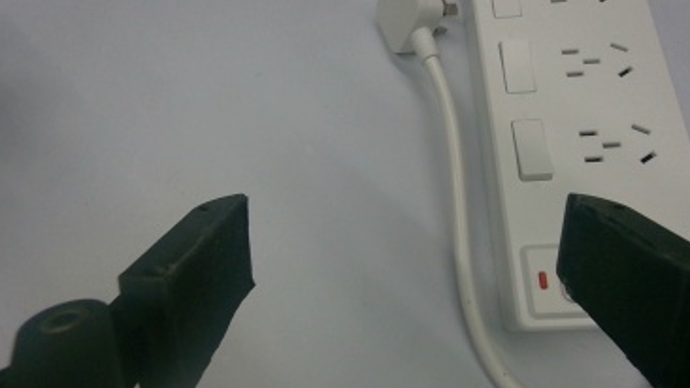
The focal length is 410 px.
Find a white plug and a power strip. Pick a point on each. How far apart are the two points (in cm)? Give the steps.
White plug: at (413, 8), depth ≈ 20.5 cm
Power strip: at (583, 123), depth ≈ 18.6 cm
Difference in the image plane ≈ 9.7 cm
Depth difference = 20.5 − 18.6 = 1.9 cm
Total distance = √(difference in the image plane² + depth difference²) = √(9.7² + 1.9²) = 9.9 cm
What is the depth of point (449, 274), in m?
0.193
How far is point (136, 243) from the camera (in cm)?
21.3
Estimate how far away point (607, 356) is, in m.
0.175
